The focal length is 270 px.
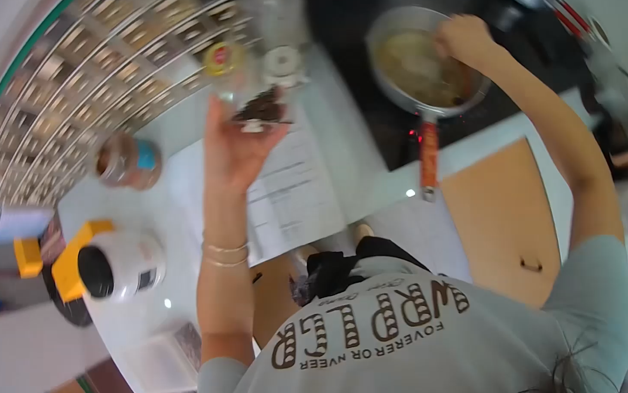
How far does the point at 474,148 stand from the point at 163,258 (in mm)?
803

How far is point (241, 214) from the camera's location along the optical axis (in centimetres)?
31.1

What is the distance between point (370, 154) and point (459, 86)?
245 mm

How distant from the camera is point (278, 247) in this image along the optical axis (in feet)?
1.82

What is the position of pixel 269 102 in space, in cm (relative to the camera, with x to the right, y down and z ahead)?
(-5.5, -11.8, 31.2)

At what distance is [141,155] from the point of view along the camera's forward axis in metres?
0.52

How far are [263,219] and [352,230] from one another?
0.83 metres

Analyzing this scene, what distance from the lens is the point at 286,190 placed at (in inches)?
21.93

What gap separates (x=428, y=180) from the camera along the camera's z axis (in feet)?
1.16

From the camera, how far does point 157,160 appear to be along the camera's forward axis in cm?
57.1

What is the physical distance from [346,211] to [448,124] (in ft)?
0.89

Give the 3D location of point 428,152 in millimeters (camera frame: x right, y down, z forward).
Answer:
(170, -65, 361)

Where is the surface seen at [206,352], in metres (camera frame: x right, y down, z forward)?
(-0.153, 0.221, 0.305)

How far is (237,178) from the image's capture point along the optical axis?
0.30m

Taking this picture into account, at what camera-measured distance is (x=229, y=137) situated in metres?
0.30

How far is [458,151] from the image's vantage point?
0.53m

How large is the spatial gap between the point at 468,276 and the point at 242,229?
145.2 centimetres
